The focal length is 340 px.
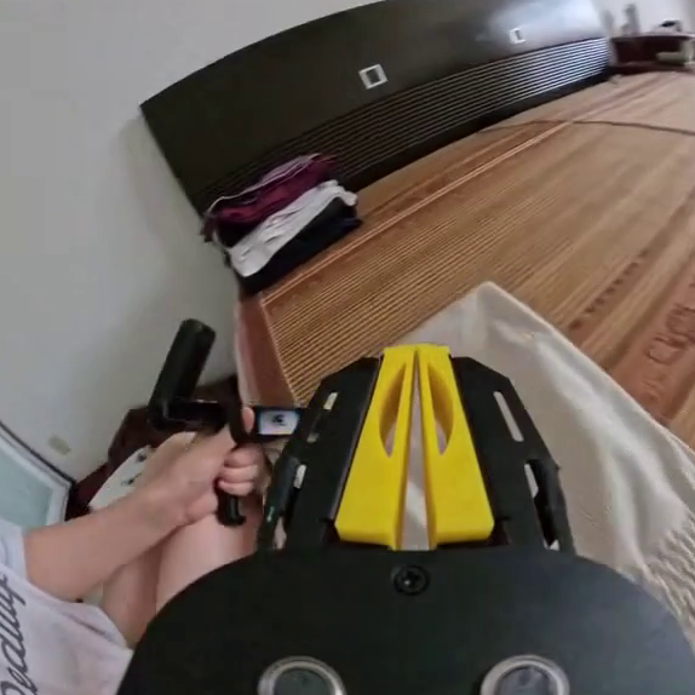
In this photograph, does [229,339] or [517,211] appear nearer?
[517,211]

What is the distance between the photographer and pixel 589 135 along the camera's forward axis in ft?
3.800

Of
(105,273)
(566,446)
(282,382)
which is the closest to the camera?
(566,446)

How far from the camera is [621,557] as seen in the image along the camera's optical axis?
0.281 metres

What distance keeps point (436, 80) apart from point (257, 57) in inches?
49.62

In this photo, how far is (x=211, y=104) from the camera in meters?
1.704

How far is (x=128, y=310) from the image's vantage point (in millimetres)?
2326

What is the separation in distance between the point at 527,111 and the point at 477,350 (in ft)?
8.504

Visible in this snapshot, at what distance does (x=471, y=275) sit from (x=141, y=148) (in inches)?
87.86

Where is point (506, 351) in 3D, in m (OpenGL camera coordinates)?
(0.291, -0.012, -0.582)

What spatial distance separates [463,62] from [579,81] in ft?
4.628

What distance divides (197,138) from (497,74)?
7.445ft

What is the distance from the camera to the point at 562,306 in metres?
0.667

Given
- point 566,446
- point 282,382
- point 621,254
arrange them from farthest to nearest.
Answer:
point 282,382 → point 621,254 → point 566,446

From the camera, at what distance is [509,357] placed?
571 mm

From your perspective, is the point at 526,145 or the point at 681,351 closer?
the point at 681,351

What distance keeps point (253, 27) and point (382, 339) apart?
225.6 centimetres

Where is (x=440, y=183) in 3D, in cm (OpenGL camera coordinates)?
(41.7, 76.5, -143.3)

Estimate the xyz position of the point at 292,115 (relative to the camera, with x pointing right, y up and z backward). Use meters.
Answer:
(-0.404, 1.432, -1.849)

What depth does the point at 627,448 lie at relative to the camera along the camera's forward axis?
13.91 inches

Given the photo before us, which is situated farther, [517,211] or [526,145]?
[526,145]

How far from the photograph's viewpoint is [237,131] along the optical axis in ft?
5.972

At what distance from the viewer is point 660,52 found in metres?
1.569
